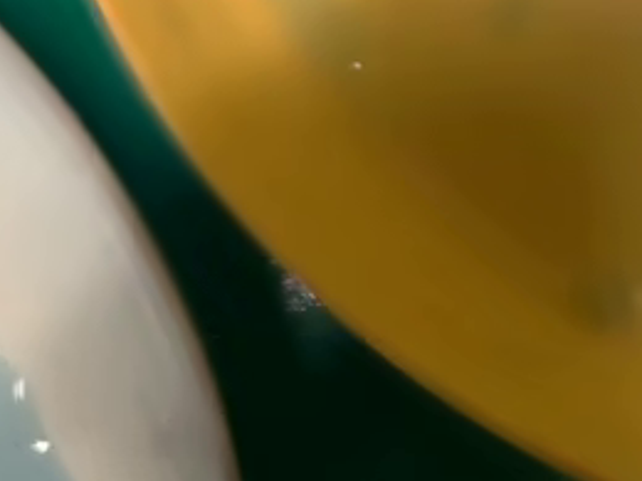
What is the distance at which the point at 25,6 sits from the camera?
0.10 metres

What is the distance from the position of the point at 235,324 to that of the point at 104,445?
2.5 centimetres

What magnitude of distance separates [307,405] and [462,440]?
0.02 meters

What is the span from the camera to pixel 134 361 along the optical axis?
10.1cm

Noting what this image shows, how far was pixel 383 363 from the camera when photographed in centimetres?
10.0

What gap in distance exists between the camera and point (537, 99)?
0.289 feet

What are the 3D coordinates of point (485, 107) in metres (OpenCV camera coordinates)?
(0.017, -0.014, 0.089)

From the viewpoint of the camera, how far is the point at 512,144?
0.09 m

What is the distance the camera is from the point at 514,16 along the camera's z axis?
88 mm

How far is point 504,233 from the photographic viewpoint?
0.294 feet

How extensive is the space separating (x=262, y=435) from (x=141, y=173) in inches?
1.44

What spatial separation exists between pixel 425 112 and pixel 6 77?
0.172 ft

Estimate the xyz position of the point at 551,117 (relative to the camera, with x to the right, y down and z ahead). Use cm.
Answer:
(2.4, -1.3, 8.8)

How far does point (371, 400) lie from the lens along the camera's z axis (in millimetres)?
101

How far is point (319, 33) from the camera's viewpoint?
0.09 m

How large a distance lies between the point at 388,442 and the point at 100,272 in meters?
0.04

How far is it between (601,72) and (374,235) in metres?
0.03

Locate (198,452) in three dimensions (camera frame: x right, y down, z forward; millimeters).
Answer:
(-16, 27, 100)
